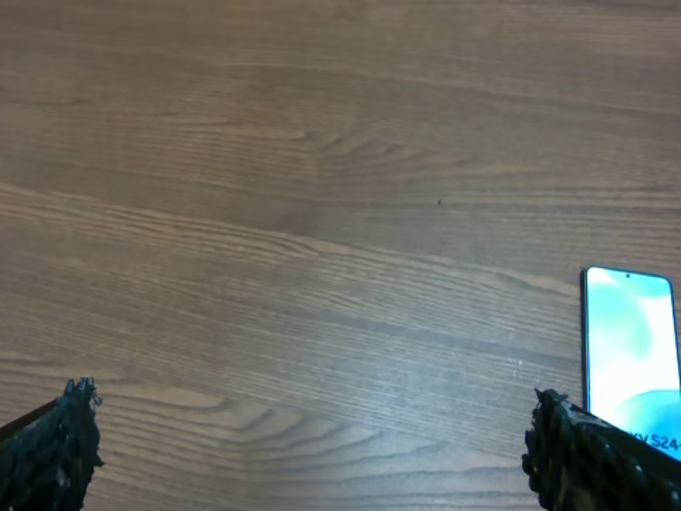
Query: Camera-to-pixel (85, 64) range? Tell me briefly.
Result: It's roughly 53.2 cm from the lens.
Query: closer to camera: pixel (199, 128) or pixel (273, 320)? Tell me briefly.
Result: It looks like pixel (273, 320) is nearer.
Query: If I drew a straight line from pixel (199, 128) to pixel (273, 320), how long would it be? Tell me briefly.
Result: They're about 23.3 cm apart.
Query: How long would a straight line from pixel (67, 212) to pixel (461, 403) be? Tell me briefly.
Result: ~42.1 cm
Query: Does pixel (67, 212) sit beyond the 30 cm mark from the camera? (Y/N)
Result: Y.
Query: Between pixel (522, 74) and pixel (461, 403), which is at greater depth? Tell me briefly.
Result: Pixel (522, 74) is further.
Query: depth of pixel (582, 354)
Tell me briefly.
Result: It's 40.9 cm away.
